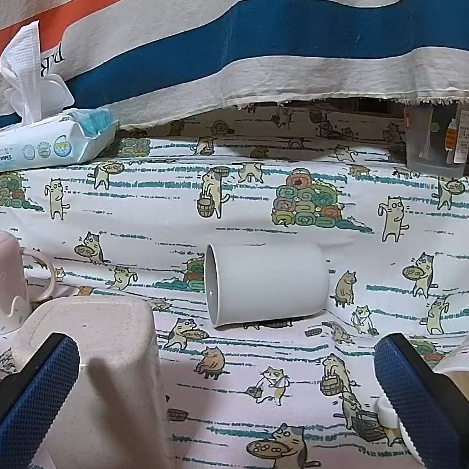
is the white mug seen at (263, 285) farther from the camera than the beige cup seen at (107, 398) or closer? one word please farther
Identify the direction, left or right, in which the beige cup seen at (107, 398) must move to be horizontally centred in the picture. right
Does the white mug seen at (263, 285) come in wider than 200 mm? no
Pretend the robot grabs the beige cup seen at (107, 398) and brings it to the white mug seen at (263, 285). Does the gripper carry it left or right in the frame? right
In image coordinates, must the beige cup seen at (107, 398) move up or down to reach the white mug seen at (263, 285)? up
